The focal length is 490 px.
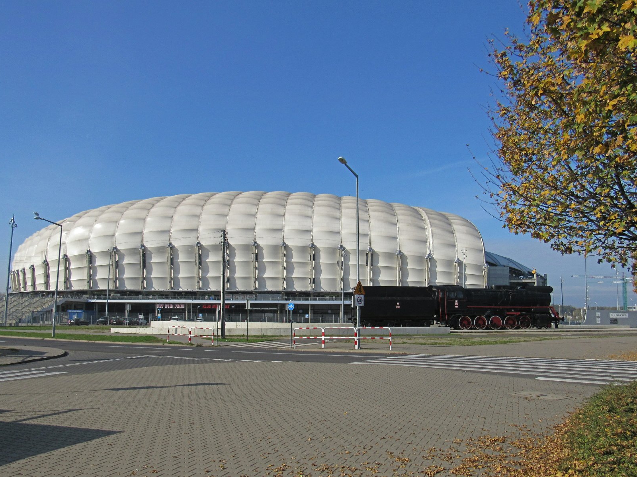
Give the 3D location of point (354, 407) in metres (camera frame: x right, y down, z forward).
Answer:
(0.68, 3.15, 9.19)

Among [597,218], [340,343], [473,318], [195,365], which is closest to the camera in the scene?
[597,218]

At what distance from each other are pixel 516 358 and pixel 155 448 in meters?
16.4

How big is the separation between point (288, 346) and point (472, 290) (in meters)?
26.2

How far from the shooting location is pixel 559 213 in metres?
9.15

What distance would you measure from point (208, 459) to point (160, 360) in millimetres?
14547

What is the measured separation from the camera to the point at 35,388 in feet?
38.5

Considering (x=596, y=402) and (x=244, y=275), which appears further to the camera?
(x=244, y=275)

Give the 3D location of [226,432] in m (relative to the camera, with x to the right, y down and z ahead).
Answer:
(-1.34, 2.84, 7.21)

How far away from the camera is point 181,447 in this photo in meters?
6.37

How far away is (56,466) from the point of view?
5.61 metres

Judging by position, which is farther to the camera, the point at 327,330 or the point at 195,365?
the point at 327,330

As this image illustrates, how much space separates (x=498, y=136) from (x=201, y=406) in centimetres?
817

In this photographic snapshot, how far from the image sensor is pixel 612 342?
93.7ft

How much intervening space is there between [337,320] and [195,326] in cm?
2718

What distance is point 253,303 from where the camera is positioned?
3031 inches

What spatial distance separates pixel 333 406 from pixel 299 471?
389cm

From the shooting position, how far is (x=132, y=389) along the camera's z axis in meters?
11.4

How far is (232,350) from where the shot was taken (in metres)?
24.7

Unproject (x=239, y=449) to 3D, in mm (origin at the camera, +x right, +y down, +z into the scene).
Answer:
(-1012, 2703, 6305)

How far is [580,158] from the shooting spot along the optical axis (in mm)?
8190

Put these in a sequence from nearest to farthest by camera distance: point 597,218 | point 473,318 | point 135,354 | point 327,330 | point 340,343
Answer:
point 597,218 < point 135,354 < point 340,343 < point 327,330 < point 473,318

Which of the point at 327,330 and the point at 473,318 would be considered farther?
the point at 473,318
